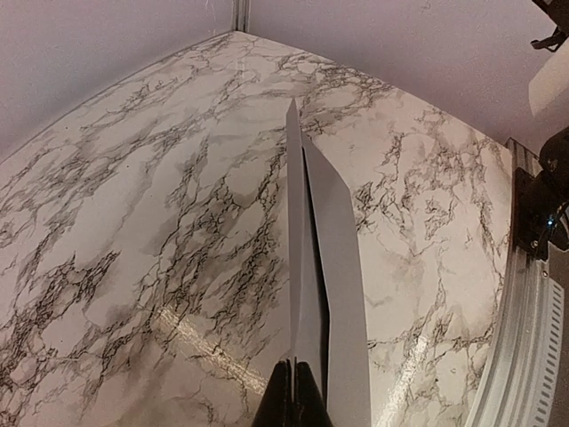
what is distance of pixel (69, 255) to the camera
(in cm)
26.5 cm
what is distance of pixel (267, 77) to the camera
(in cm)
50.4 cm
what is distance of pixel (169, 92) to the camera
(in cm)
45.2 cm
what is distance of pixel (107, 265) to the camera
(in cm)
26.6 cm
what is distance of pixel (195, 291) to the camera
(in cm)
26.5 cm
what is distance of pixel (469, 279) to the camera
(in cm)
29.9 cm
